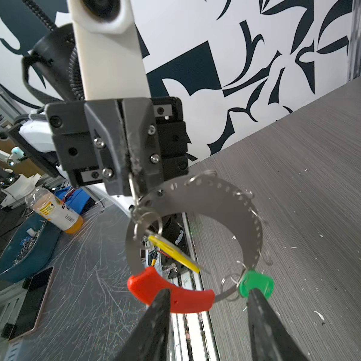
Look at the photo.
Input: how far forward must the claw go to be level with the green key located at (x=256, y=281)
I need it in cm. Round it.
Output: Around 5 cm
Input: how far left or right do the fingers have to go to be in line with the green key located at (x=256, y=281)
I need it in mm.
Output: 40 mm right
